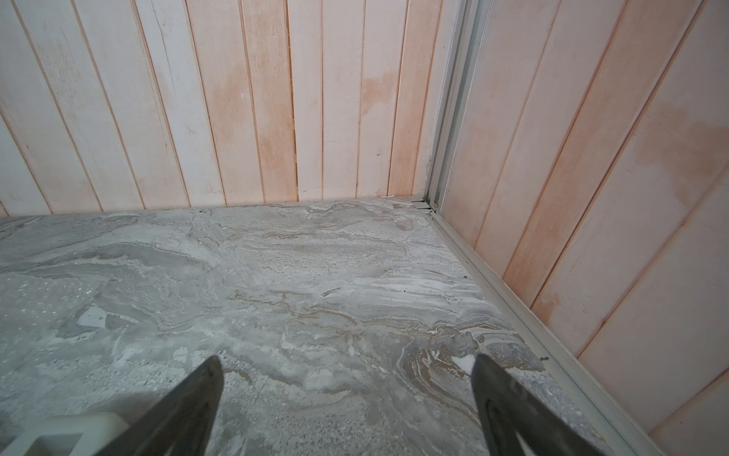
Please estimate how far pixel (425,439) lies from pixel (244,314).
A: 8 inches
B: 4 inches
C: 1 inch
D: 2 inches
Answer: A
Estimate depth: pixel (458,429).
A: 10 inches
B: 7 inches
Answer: B
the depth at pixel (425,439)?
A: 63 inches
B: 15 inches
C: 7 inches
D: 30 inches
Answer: C
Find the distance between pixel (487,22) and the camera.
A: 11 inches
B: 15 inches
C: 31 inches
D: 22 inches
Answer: B
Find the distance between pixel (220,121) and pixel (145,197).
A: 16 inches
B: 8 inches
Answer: B
